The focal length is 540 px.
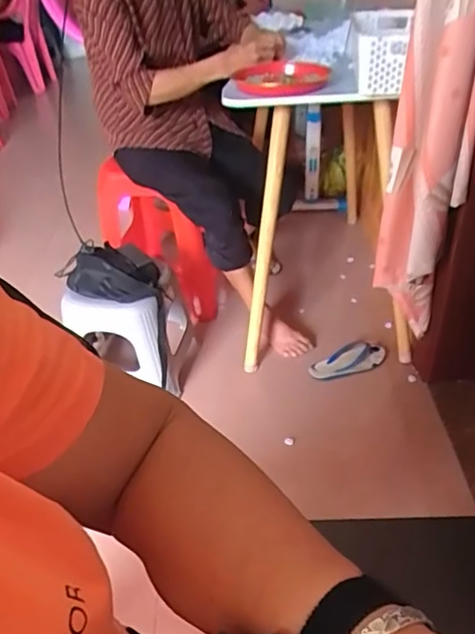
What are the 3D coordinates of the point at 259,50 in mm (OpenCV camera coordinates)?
(56, -623, 1368)

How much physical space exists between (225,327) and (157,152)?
2.184 ft

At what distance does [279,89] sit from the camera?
1.203 meters

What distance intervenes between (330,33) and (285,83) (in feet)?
1.881

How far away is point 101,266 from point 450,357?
3.248ft

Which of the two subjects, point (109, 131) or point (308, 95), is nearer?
point (308, 95)

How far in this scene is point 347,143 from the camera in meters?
2.241

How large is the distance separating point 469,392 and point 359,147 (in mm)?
1143

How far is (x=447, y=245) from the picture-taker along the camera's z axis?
3.937 feet

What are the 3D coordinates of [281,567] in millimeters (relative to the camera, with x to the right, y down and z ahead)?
(20, 115, 234)

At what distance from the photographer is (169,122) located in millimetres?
1579

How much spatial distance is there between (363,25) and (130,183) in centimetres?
70.4

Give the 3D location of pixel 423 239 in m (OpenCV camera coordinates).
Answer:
(0.420, -0.168, 1.221)

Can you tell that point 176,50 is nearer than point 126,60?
No

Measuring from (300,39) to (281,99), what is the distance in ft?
1.424

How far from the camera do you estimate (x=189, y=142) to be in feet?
5.212

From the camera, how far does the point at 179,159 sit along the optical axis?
1.481 metres

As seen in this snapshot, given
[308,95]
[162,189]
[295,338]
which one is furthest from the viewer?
[295,338]

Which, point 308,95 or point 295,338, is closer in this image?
point 308,95

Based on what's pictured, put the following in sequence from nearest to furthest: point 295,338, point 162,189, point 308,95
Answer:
point 308,95 → point 162,189 → point 295,338

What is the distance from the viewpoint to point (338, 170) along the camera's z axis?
2.622 metres

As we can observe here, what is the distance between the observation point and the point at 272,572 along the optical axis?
0.232m

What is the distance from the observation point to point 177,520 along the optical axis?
0.267 m
